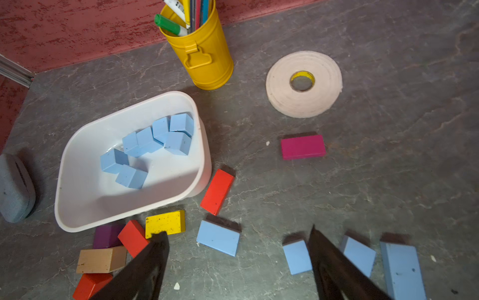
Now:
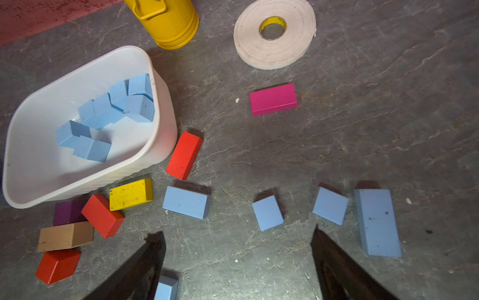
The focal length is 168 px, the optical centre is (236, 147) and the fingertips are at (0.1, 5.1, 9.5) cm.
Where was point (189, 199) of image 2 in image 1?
[222, 235]
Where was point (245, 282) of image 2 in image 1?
out of view
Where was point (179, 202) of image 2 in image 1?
[213, 237]
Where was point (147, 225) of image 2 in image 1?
[179, 255]
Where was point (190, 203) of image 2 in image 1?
[224, 239]
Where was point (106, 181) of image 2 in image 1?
[146, 211]
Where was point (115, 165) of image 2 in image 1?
[162, 201]
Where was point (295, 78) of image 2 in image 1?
[322, 128]
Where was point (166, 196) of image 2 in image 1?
[200, 230]
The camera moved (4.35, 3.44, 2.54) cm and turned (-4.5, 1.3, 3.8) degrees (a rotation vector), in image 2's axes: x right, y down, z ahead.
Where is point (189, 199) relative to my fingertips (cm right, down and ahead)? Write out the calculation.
Match in image 1: (222, 235)
Lens distortion: small
Without the rotation = (222, 235) rotated by (4.5, -1.3, -3.8) degrees = (224, 220)
Parallax in x = 224 - 189 = 35 px
Pixels from centre = 224 - 236 = -12 px
Depth = (focal length × move right - pixels from centre × move ahead) / parallax = (168 × 4.35 - (-12) × 2.54) / 35 = (730.8 - (-30.48)) / 35 = 761.28 / 35 = 21.8 cm
Right of the camera ≈ -6.1 cm
Down from the camera ≈ 6.3 cm
Offset = (right, down, depth) - fingertips = (-6.1, 6.3, 21.8) - (0.1, 5.1, 9.5) = (-6.2, 1.2, 12.3) cm
Between the fingers? no
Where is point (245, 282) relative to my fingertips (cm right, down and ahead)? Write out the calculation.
Match in image 1: out of view, so can't triangulate
Estimated depth ≈ 19.8 cm
Right of the camera ≈ 1.1 cm
Down from the camera ≈ 14.9 cm
Offset = (right, down, depth) - fingertips = (1.1, 14.9, 19.8) - (0.1, 5.1, 9.5) = (1.0, 9.8, 10.3) cm
Between the fingers? no
